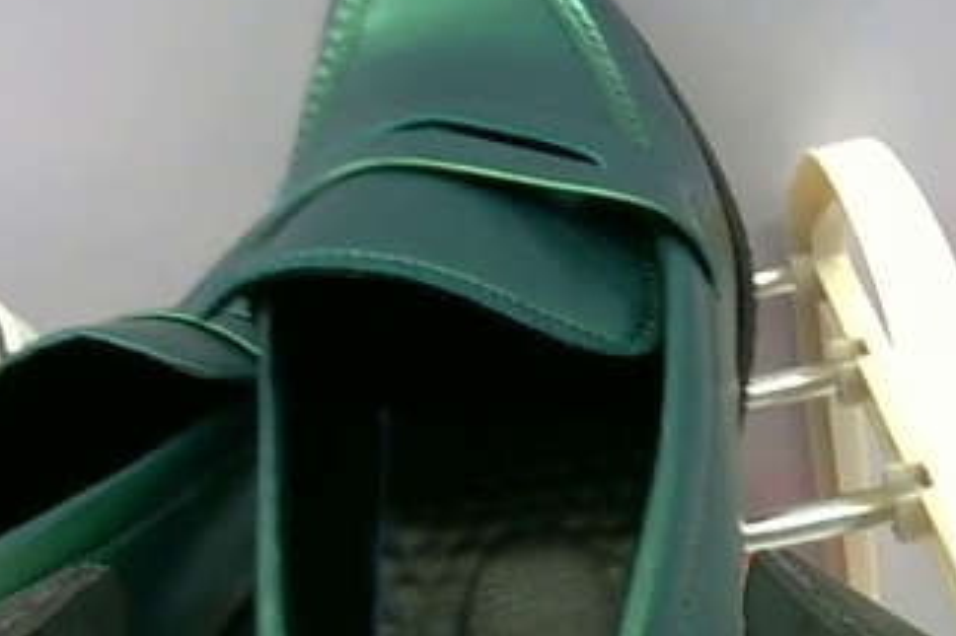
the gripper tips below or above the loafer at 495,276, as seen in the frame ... below
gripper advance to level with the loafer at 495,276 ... 2.6 inches
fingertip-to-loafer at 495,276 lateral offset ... right: 0.4 inches
